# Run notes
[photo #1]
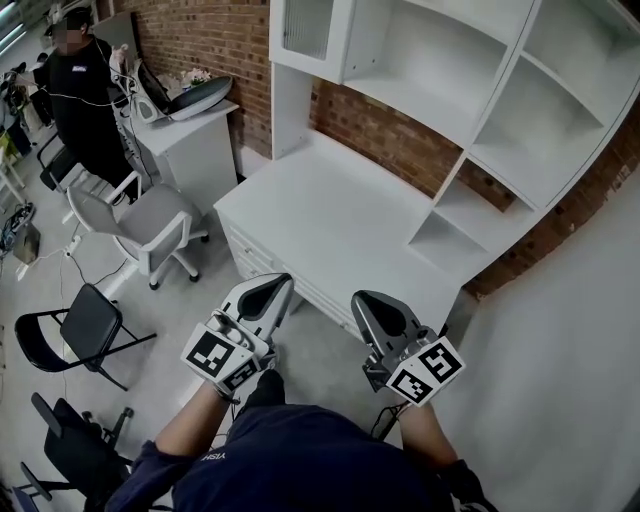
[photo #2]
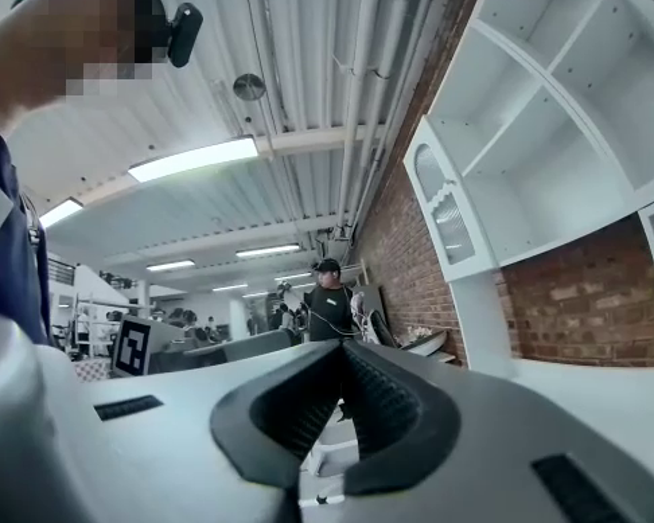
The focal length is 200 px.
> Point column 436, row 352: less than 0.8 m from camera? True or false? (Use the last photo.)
False.
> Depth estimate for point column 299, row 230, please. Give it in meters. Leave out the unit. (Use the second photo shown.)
3.6
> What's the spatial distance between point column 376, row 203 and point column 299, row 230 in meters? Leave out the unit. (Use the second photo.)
1.6
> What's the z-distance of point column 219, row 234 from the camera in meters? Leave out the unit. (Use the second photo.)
3.5
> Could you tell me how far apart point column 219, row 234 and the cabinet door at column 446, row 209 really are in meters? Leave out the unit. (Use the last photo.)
3.7
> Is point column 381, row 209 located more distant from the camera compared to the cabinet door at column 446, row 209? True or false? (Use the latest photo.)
True.
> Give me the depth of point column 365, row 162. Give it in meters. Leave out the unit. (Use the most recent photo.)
1.7
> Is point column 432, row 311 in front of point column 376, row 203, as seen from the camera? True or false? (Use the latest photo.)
True.
